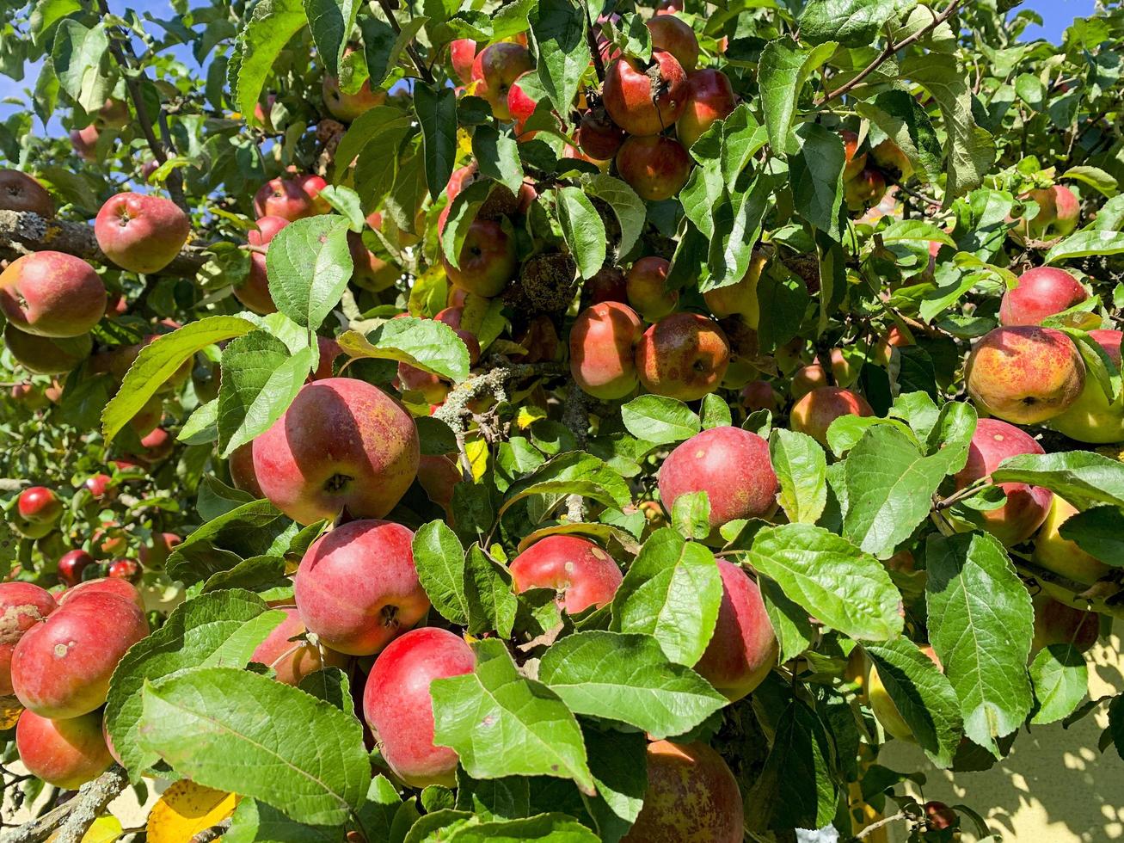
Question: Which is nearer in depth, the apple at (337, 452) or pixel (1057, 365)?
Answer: apple at (337, 452)

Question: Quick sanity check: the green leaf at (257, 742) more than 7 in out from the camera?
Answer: Yes.

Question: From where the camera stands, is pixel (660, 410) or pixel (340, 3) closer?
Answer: pixel (340, 3)

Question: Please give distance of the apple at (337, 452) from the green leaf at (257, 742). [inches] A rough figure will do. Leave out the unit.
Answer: 5

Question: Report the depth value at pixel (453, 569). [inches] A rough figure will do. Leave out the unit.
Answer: 17

